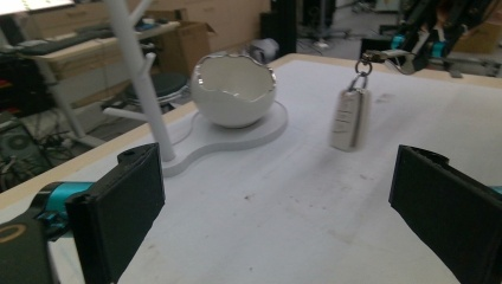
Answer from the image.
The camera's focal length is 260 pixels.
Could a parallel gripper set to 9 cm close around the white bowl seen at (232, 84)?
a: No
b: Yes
a
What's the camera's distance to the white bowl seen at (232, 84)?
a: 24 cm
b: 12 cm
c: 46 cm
c
